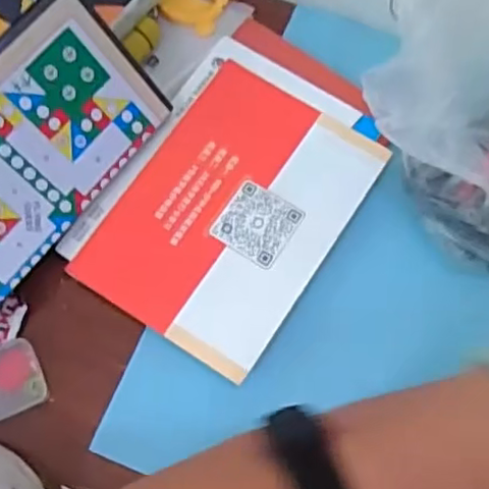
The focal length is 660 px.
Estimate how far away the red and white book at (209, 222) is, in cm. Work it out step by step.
Endpoints: (304, 102), (152, 331)
Actual size ≈ 19.1 cm
Apparent size = √((304 - 152)² + (331 - 102)²) = 275 px
Depth = focal length × actual size / apparent size = 660 × 19.1 / 275 = 45.8 cm
